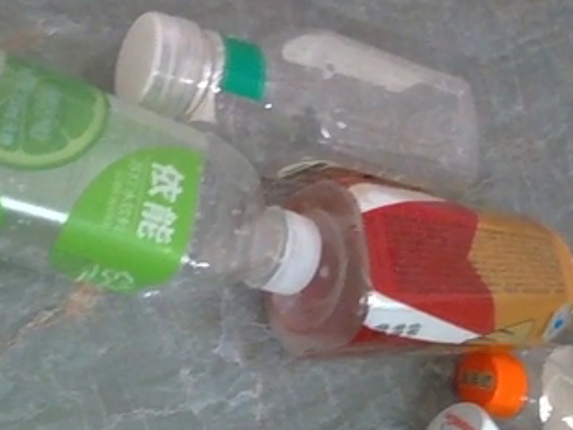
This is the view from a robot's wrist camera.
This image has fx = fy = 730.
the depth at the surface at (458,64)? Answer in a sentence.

The distance between the lens and the surface at (458,64) is 43.9 centimetres.

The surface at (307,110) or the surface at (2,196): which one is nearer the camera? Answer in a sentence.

Of the surface at (307,110) and the surface at (2,196), the camera is closer to the surface at (2,196).

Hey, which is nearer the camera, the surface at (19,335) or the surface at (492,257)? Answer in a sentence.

Of the surface at (19,335) and the surface at (492,257), nearest the camera position is the surface at (19,335).

